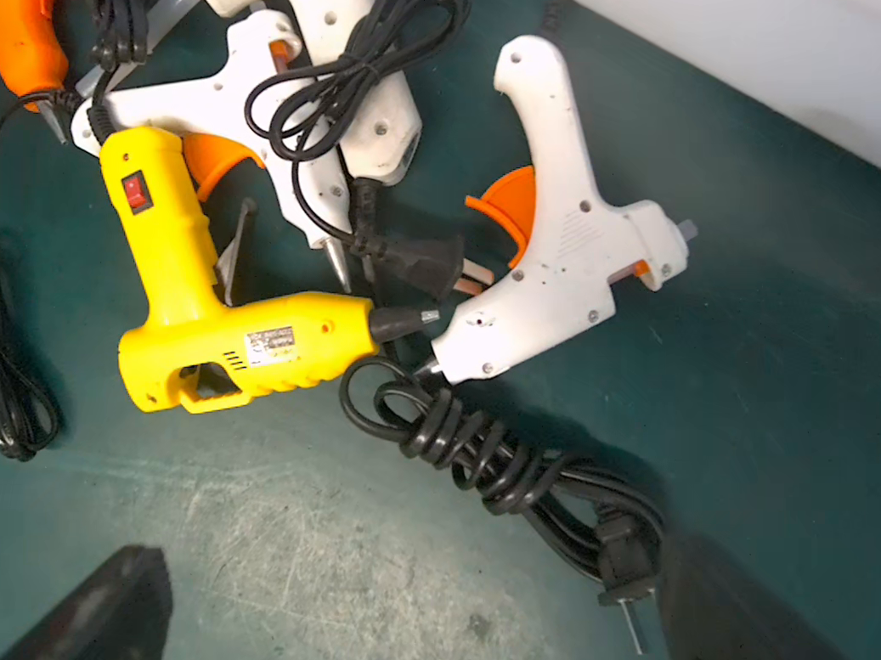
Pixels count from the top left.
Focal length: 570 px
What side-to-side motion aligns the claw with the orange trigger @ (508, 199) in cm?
Right 4 cm.
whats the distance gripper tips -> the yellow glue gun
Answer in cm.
Approximately 15 cm.
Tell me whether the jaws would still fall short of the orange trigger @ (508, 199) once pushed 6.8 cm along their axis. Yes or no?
Yes.
